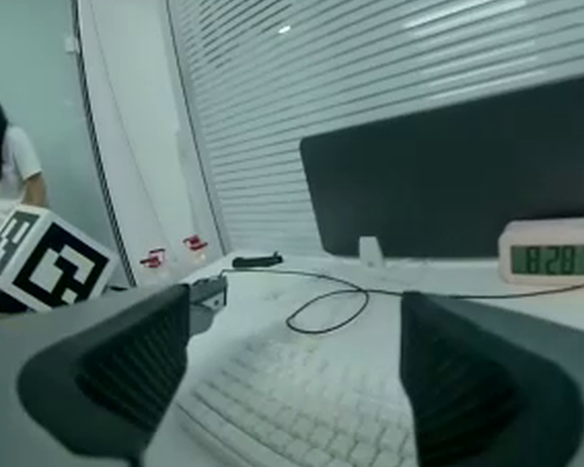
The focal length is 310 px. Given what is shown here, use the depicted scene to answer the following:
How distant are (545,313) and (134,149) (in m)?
1.991

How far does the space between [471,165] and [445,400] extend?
0.407 meters

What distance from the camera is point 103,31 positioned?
4.670 ft

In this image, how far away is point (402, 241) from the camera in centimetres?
51.7

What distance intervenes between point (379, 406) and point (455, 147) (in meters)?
0.338

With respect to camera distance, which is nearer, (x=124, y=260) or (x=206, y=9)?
(x=206, y=9)

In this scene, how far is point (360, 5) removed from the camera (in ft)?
1.446

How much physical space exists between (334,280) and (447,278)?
0.613ft

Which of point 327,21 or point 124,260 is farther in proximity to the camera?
point 124,260

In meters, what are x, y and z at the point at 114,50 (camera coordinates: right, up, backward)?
(-1.116, 1.050, -1.503)

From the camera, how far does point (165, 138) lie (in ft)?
6.147

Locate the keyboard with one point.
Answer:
(319, 422)

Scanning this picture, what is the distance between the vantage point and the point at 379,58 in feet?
1.530

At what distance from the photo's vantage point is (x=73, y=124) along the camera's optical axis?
1.280 metres

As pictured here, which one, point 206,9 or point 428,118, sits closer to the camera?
point 428,118

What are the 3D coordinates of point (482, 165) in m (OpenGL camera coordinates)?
(0.268, 0.082, -0.389)

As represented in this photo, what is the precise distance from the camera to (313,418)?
295mm

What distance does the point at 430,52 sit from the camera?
0.416m
